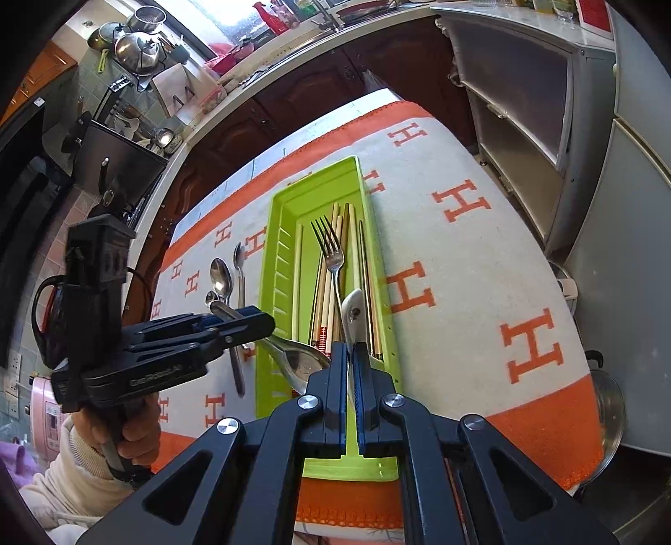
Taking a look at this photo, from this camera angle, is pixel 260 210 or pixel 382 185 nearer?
pixel 382 185

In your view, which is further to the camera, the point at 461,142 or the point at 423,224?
the point at 461,142

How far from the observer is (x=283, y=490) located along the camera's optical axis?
0.148 feet

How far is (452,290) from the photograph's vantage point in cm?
19.9

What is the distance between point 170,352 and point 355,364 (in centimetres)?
10.2

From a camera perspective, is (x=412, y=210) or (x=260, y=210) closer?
(x=412, y=210)

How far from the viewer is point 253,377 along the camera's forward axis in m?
0.262

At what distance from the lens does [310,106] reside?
0.776 m

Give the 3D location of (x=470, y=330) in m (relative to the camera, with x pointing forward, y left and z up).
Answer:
(0.180, -0.094, -0.032)

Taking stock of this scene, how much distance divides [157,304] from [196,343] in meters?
0.495

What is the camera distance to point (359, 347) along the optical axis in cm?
11.6

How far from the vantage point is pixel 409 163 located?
0.913ft

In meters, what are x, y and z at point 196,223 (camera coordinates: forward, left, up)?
(0.522, 0.356, 0.154)

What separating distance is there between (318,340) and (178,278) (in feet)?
1.327

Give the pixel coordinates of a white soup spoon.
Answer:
(351,310)

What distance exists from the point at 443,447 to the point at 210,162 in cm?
120.4

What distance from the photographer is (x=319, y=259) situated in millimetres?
277

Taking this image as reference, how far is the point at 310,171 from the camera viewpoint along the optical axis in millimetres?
367
